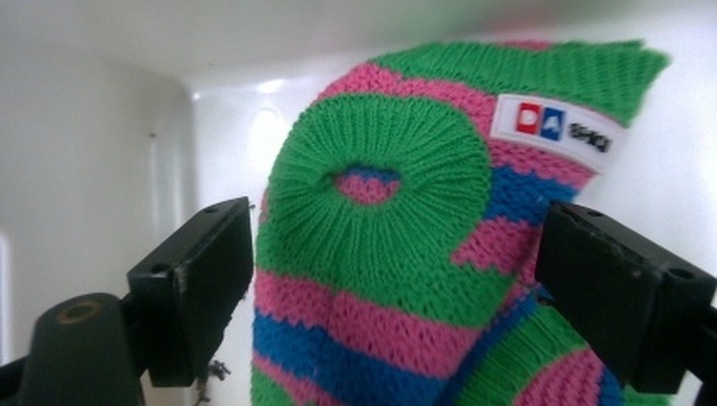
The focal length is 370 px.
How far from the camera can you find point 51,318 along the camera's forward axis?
5.9 cm

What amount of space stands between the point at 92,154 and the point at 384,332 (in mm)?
110

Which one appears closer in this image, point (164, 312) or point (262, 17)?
point (164, 312)

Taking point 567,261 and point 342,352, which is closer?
point 567,261

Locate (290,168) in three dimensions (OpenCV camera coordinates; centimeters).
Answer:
(-2.1, -1.1, 11.4)

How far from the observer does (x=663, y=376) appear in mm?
65

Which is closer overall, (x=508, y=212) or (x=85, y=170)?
(x=508, y=212)

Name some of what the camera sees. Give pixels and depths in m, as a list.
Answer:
- little label (563, 126): 0.095 m
- knitted sock (398, 252): 0.099 m

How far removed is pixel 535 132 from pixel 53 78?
0.452 ft

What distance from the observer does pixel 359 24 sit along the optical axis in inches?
4.83

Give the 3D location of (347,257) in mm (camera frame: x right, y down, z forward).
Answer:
(-3, 16, 104)

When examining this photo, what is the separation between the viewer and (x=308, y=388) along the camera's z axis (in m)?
0.103

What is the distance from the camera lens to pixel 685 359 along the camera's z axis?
0.064 meters

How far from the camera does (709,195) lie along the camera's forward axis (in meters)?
0.124

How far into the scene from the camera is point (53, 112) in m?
0.109

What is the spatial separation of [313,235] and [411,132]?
0.041 meters

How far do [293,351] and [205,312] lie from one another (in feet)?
0.135

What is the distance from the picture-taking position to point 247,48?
0.130 m
